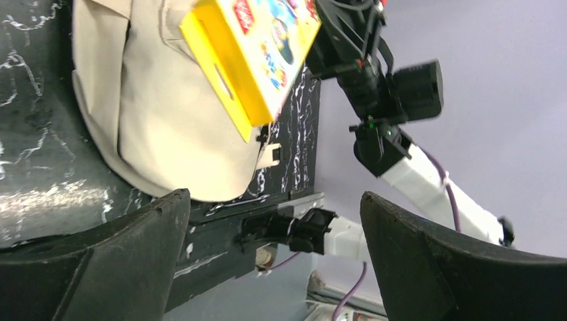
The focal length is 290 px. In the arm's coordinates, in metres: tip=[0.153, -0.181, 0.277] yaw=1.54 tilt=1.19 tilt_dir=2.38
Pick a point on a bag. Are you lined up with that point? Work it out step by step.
Bag: at (170, 143)
Going straight down, the gripper lands at: (47, 164)
Gap right in the image: about 0.103 m
Gap up in the image: about 0.018 m
Image right, in the arm's axes = (cos(yaw), sin(yaw)) = (cos(1.54), sin(1.54)) = (0.031, 1.000)
Image up, in the arm's axes = (-sin(yaw), cos(yaw)) = (-1.000, 0.031)
Move = gap right * image right + gap up * image up = 0.103 * (0.031, 1.000) + 0.018 * (-1.000, 0.031) = (-0.015, 0.104) m
Goal = tip + move = (0.153, -0.181) + (-0.015, 0.104) = (0.138, -0.077) m
Length of the move = sqrt((-0.015)^2 + 0.104^2) = 0.105 m
Lined up (within 0.02 m)? 0.105 >= 0.02, so no
